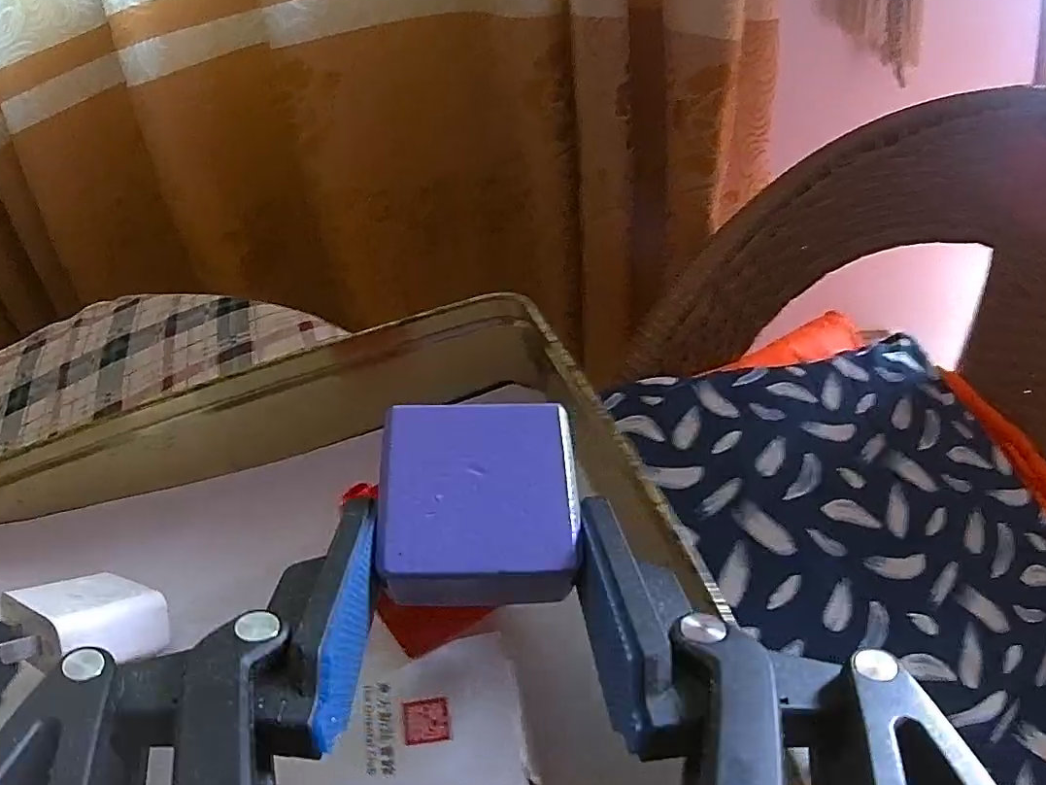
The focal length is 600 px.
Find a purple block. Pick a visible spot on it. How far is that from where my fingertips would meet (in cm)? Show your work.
Where the fingertips would meet: at (479, 524), depth ≈ 12.9 cm
Purple block: at (477, 496), depth ≈ 11.2 cm
Ahead = object depth − fingertip depth = 11.2 − 12.9 = -1.7 cm
Right of the fingertips ≈ -0.1 cm
Down from the fingertips ≈ -1.0 cm
Total distance = √(ahead² + right² + down²) = √((-1.7)² + (-0.1)² + (-1.0)²) = 2.0 cm
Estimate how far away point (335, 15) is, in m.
0.38
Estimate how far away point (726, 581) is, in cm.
23.1
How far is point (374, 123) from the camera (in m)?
0.43
